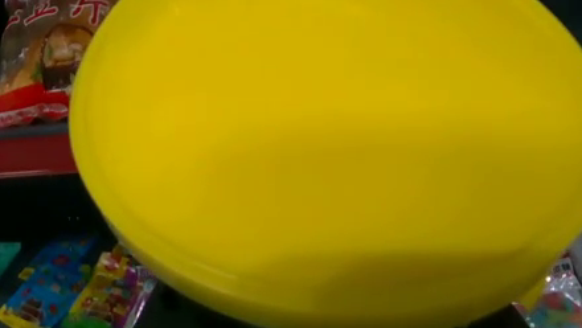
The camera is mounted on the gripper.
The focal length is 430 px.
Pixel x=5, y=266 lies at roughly 35 inches from the camera.
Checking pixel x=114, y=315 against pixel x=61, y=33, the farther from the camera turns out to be pixel x=114, y=315.
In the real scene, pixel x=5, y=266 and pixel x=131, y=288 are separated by 13 inches, point to point.
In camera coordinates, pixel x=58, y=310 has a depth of 30 inches.
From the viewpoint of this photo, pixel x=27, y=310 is 30 inches away.
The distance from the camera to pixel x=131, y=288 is 30 inches.
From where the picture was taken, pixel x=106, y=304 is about 29 inches away.
